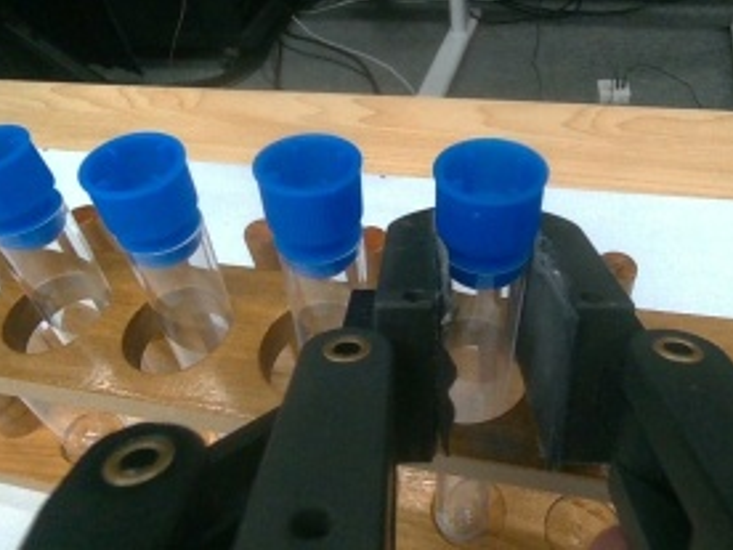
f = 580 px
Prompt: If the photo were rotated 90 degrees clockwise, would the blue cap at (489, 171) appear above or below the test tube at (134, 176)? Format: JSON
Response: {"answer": "below"}

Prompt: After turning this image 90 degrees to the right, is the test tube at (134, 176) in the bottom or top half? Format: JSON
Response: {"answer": "top"}

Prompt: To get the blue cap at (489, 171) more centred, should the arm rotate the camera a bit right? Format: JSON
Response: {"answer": "yes"}

